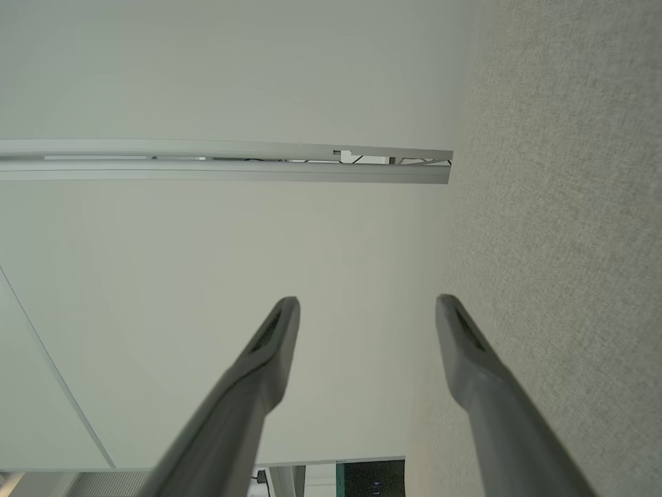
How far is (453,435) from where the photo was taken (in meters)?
0.330

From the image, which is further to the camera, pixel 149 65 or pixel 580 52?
pixel 149 65

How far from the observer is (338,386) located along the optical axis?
805mm

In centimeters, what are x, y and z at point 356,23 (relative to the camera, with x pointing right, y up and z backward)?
(3.9, 32.8, -52.1)

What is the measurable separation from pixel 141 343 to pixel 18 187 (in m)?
0.352

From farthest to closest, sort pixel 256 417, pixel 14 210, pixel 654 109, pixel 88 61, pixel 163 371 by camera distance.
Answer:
pixel 163 371
pixel 14 210
pixel 88 61
pixel 654 109
pixel 256 417

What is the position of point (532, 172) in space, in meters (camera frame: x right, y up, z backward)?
(0.131, 0.049, -0.214)

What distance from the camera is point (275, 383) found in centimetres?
7.9

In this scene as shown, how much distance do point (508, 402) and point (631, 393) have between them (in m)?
0.115

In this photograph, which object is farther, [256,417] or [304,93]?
[304,93]

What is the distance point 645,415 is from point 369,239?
541 mm

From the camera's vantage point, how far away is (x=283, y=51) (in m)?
0.537

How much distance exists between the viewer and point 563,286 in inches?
6.89

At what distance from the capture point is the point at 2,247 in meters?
0.660

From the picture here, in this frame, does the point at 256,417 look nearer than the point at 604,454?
Yes

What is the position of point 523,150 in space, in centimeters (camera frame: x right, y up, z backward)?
(13.2, 6.7, -22.7)

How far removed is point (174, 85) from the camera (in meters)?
0.553

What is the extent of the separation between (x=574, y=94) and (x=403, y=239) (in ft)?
1.582

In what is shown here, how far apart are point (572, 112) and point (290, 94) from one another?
17.95 inches

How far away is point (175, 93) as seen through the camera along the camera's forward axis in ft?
1.826

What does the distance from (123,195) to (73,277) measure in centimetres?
20.8

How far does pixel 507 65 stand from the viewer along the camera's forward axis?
262mm

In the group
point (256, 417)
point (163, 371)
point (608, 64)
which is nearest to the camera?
point (256, 417)
